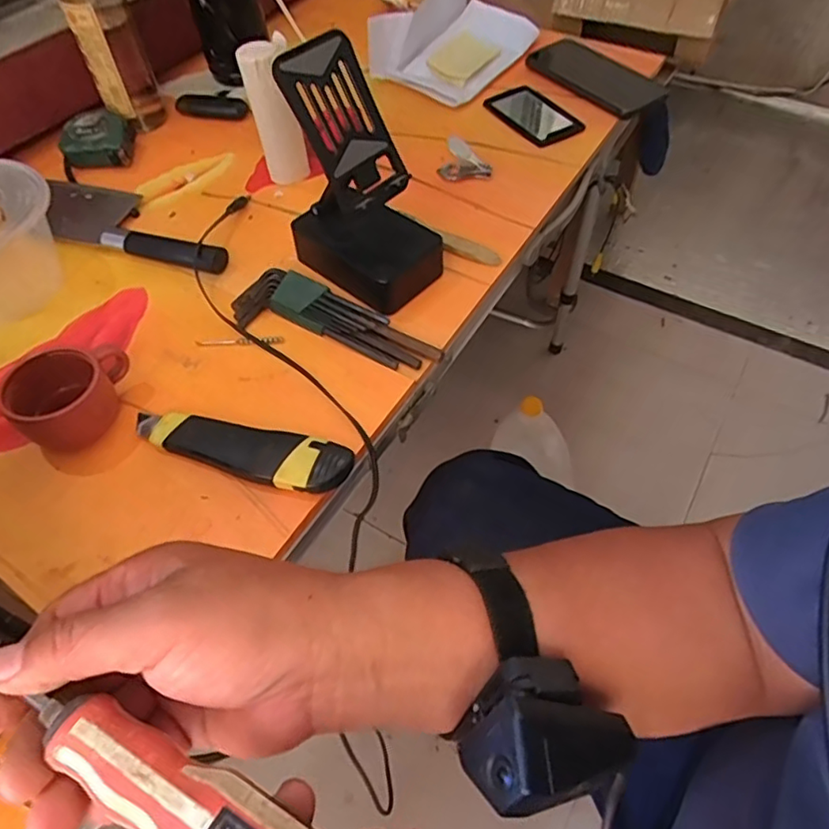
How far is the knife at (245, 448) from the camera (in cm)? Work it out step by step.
Edge pixels: (136, 431), (352, 470)
Physical size parallel to the image plane ≈ 15.3 cm
Apparent size = √((352 - 136)² + (470 - 431)²) = 219 px
Focal length ≈ 580 px
Distance = focal length · physical size / apparent size = 580 · 15.3 / 219 = 40.5 cm
